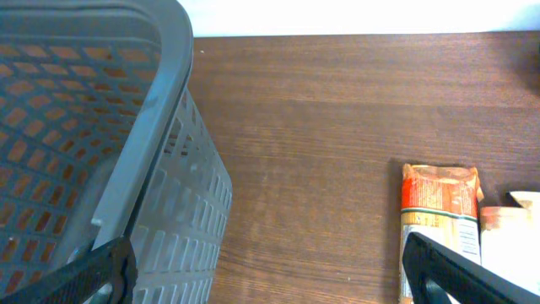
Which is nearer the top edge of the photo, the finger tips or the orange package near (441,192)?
the orange package near (441,192)
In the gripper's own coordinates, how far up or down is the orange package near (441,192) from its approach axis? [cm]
12.0 cm down
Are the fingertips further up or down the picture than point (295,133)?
down
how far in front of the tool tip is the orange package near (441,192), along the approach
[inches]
8.3 in
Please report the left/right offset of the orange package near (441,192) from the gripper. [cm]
21.1 cm right
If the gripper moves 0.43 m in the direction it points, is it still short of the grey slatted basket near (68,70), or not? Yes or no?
no
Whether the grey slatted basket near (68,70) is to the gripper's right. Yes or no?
no
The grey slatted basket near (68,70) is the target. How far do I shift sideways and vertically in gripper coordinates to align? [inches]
7.8 in left and 1.1 in up
